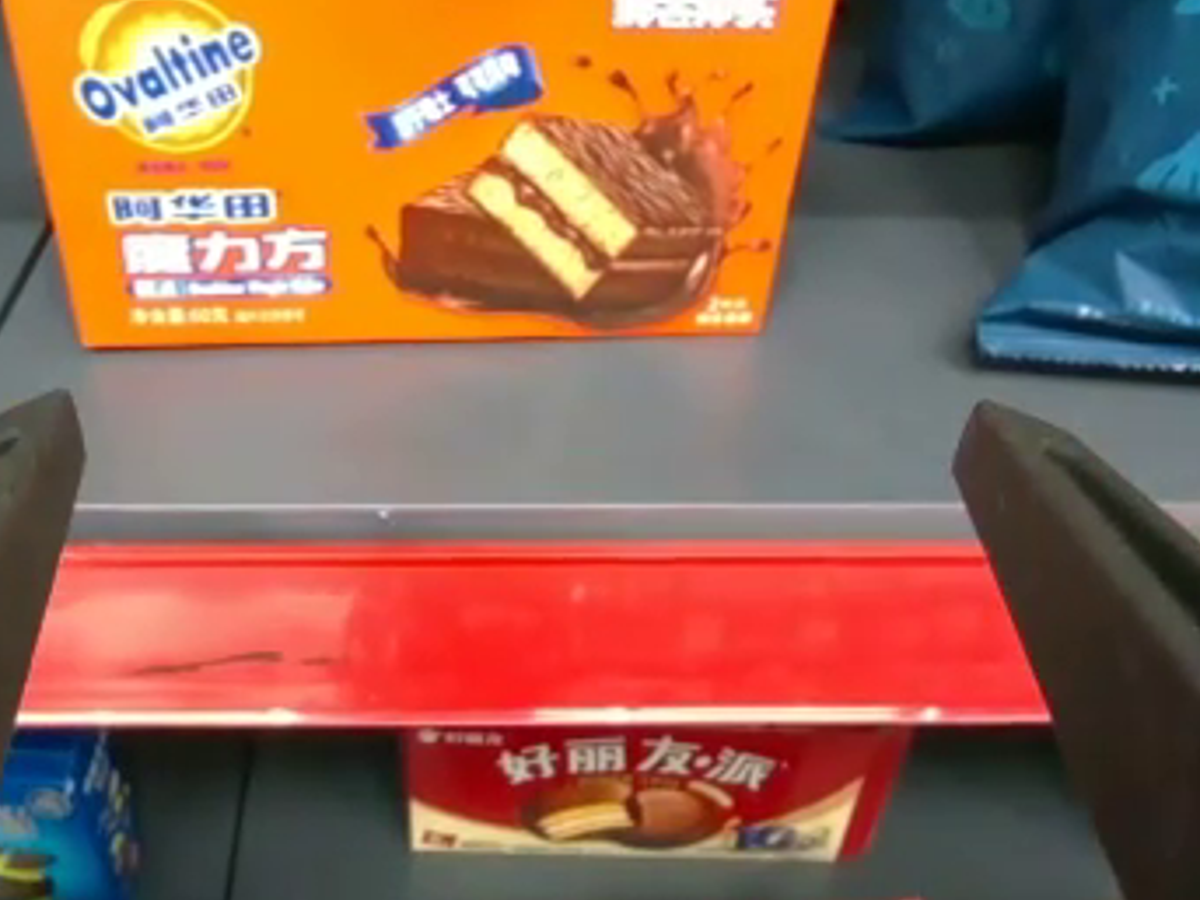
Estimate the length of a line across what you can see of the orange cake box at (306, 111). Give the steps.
Physical size ~ 20.4 cm
Edges: (31, 114), (811, 107)
Size in the image = sqrt((811 - 31)**2 + (114 - 107)**2) = 780 px
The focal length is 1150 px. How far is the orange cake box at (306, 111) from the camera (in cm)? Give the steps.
Distance = focal length * physical size / size in the image = 1150 * 20.4 / 780 = 30.1 cm
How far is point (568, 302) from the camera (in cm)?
33.8
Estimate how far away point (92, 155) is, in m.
0.297
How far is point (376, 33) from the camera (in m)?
0.283
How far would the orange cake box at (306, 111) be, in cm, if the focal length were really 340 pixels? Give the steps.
Distance = focal length * physical size / size in the image = 340 * 20.4 / 780 = 8.9 cm
